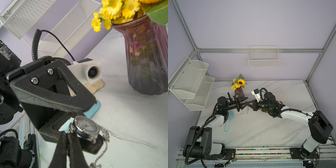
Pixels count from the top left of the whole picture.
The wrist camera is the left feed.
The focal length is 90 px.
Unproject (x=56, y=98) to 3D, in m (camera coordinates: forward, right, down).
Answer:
(0.077, -0.024, 0.011)

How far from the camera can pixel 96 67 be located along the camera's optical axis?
17.5cm

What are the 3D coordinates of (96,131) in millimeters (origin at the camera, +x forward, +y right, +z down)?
(90, 10, 40)

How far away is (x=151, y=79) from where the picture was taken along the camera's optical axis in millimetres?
255

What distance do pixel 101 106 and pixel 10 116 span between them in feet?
0.901

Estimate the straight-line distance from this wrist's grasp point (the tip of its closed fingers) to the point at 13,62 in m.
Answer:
0.146

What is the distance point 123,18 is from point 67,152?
0.638 feet

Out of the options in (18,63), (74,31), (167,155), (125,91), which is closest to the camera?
(18,63)

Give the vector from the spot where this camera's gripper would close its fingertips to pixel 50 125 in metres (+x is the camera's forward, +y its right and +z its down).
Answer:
(0.025, -0.028, 0.003)

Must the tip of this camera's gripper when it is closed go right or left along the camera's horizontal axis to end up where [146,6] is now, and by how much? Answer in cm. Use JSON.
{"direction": "right", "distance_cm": 10.2}

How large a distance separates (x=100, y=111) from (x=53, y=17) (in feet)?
1.463

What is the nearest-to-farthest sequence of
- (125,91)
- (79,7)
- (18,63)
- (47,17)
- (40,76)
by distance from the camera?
1. (40,76)
2. (18,63)
3. (125,91)
4. (47,17)
5. (79,7)

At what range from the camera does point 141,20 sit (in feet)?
0.520

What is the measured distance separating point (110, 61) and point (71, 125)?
0.406m

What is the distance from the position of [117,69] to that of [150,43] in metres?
0.207

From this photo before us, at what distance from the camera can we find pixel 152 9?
14.3cm

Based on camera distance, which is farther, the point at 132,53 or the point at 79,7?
the point at 79,7

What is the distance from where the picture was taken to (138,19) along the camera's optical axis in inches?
6.17

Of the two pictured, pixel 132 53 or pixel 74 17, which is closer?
pixel 132 53

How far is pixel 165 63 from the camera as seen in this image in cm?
23.6

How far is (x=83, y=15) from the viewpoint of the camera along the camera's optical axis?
481 mm

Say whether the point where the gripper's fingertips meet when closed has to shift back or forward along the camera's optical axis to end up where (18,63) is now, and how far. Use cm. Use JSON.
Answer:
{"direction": "forward", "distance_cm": 6.1}

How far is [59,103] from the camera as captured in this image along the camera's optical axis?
2.90 inches

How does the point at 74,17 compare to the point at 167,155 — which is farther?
the point at 74,17

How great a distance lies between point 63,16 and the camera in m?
0.448

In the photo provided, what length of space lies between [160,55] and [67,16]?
412mm

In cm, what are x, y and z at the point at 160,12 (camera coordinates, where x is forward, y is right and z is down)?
(14.0, 9.6, -8.6)
